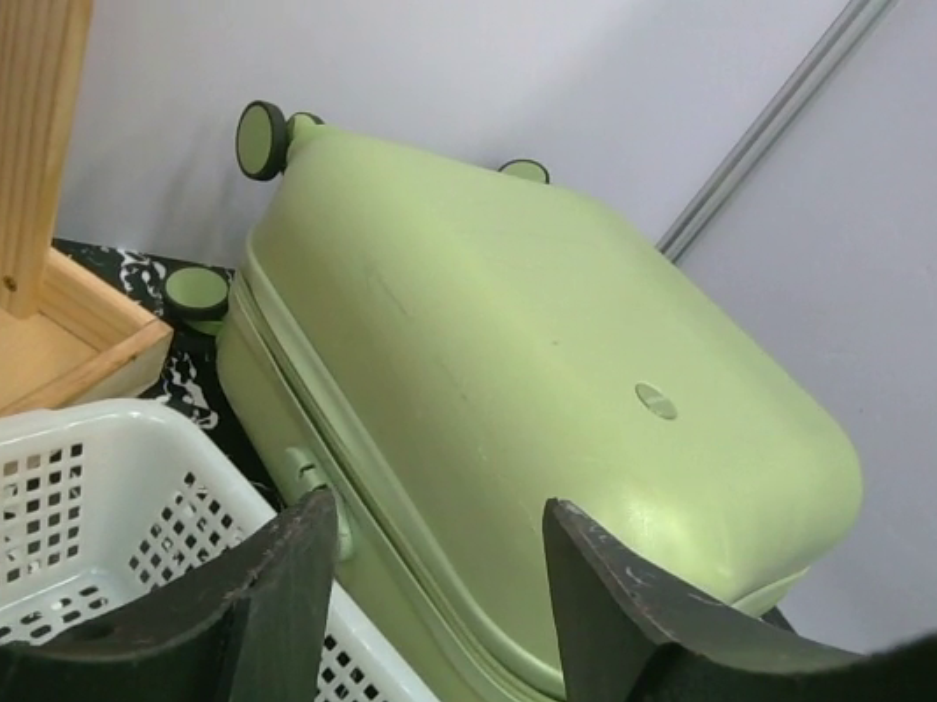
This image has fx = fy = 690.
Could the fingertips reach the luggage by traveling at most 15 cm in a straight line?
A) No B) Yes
A
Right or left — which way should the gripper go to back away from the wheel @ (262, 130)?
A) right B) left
A
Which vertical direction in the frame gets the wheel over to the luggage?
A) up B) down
B
